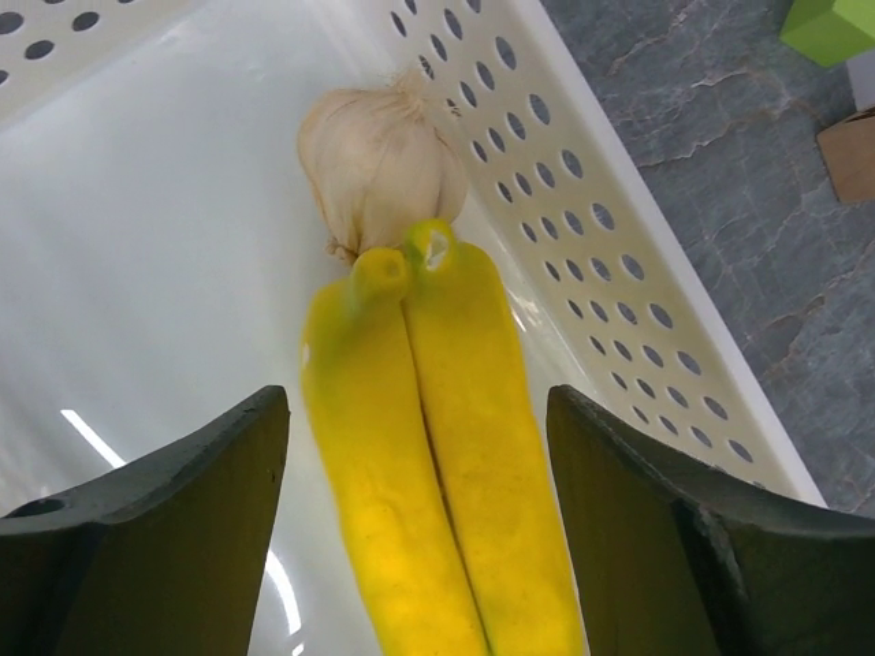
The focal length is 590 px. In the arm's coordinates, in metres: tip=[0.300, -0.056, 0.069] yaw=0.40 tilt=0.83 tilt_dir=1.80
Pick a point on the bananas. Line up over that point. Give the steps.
Bananas: pixel (435, 451)
Where the gripper would land: (409, 388)
Gap right in the picture ≈ 0.008 m
Gap up in the picture ≈ -0.020 m
Picture right, in the arm's axes = (cos(yaw), sin(yaw)) = (cos(0.40), sin(0.40)) = (0.921, 0.389)
Picture up, in the arm's axes = (-sin(yaw), cos(yaw)) = (-0.389, 0.921)
Move = gap right * picture right + gap up * picture up = 0.008 * (0.921, 0.389) + (-0.020) * (-0.389, 0.921) = (0.015, -0.015) m
New position = tip + move = (0.300, -0.056) + (0.015, -0.015) = (0.315, -0.071) m
Length of the move = sqrt(0.015^2 + (-0.015)^2) = 0.021 m
Lined up before the move (within 0.02 m)? 0.021 >= 0.02, so no
